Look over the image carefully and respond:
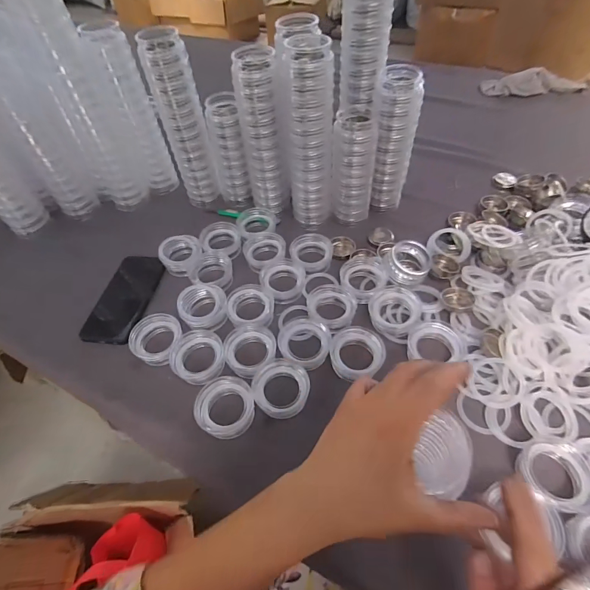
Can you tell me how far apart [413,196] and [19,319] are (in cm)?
80.2

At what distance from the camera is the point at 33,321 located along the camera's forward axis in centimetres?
69.8

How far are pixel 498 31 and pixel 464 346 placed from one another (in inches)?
72.52

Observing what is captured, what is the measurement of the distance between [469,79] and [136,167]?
0.89m

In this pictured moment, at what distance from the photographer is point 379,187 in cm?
63.0

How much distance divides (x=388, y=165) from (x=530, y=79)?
606mm

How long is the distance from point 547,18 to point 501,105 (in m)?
0.96

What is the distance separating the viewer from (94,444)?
1.12 meters

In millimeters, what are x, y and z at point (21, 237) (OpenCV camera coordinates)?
(-516, -109, 662)

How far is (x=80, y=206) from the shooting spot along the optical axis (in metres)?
0.68

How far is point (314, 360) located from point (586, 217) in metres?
0.49

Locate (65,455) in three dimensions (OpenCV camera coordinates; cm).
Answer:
(-72.9, 51.1, 111.8)

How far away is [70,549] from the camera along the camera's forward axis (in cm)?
73.7

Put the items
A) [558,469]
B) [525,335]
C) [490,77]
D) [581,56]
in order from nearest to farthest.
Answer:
[558,469] < [525,335] < [490,77] < [581,56]

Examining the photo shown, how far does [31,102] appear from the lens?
0.55 m

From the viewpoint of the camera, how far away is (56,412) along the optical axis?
117.1 centimetres

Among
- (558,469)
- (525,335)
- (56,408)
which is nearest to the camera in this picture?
(558,469)

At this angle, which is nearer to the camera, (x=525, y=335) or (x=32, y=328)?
(x=525, y=335)

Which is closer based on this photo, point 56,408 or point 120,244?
point 120,244

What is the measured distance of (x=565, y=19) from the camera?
4.596ft

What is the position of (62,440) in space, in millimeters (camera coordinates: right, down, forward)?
(-753, 471, 1141)

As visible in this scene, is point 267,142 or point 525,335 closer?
point 525,335

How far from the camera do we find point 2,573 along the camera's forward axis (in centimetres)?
64.2
